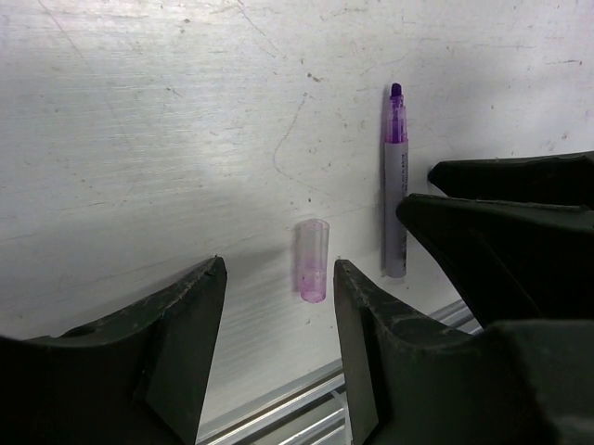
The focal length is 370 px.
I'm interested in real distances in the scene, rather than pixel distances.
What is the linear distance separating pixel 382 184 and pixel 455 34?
7.9 centimetres

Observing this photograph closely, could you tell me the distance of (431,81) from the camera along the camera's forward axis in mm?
176

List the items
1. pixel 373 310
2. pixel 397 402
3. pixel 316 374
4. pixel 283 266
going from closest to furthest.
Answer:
pixel 397 402 < pixel 373 310 < pixel 283 266 < pixel 316 374

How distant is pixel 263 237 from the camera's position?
0.519 feet

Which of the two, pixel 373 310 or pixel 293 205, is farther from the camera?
pixel 293 205

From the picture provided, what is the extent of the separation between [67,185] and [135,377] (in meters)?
0.075

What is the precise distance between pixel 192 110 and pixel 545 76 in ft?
0.720

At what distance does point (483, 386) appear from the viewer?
40 millimetres

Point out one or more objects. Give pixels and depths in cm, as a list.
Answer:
- worktop [138,139]: 12.0 cm
- purple cap [312,273]: 17.8 cm

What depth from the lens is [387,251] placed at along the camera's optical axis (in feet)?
0.654

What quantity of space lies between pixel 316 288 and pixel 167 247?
0.076 meters

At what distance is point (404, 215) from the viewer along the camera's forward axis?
16.8 cm

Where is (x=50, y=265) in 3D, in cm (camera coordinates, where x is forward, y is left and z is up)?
(12.0, 7.9, -1.3)

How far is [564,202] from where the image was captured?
165mm

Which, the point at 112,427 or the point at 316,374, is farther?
the point at 316,374

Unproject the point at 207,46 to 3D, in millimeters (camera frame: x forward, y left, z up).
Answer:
(121, 28, 60)

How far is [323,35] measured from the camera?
0.140 meters

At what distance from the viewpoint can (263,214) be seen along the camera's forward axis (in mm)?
154
